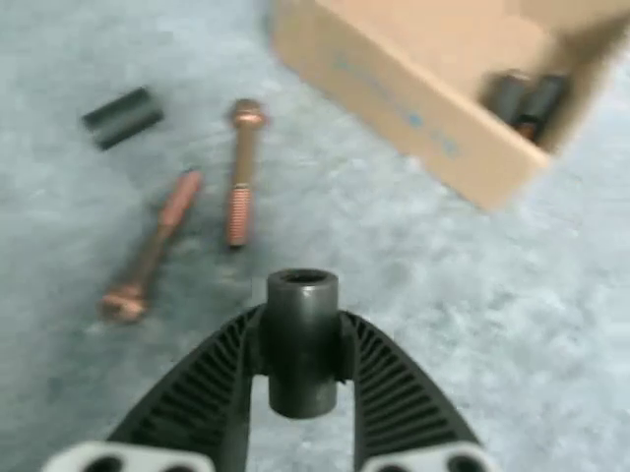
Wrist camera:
Query: Between the spot at pixel (197, 442) and the spot at pixel (587, 387), which is further from where the shot was taken?
A: the spot at pixel (587, 387) B: the spot at pixel (197, 442)
Result: A
Query: Between the spot at pixel (479, 150) and the spot at pixel (504, 64), which is further from where the shot was taken?
A: the spot at pixel (479, 150) B: the spot at pixel (504, 64)
Result: B
Query: Between the loose black sleeve seen at (121, 117) and the spot at pixel (289, 455), which is further from where the shot was taken?
A: the spot at pixel (289, 455) B: the loose black sleeve seen at (121, 117)
Result: B
Query: Need depth of the spot at pixel (445, 143) from the camera.
A: 213 millimetres B: 396 millimetres
Result: A
Query: what depth is the spot at pixel (241, 136) at
A: 221 millimetres B: 455 millimetres
Result: A
